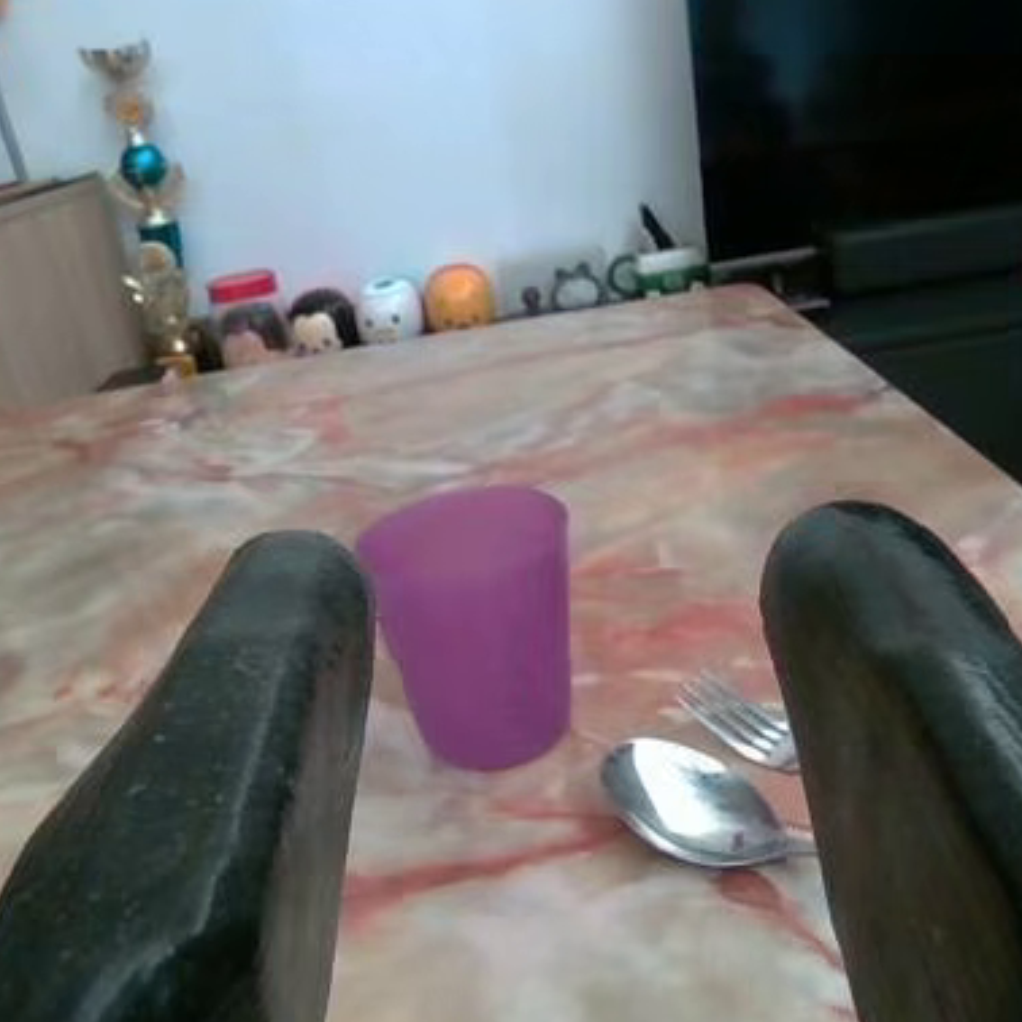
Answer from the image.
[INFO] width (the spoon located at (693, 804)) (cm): 3
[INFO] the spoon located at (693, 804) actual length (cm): 6
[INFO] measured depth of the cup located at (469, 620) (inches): 14
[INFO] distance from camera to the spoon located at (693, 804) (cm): 32
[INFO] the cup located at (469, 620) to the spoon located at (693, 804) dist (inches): 3
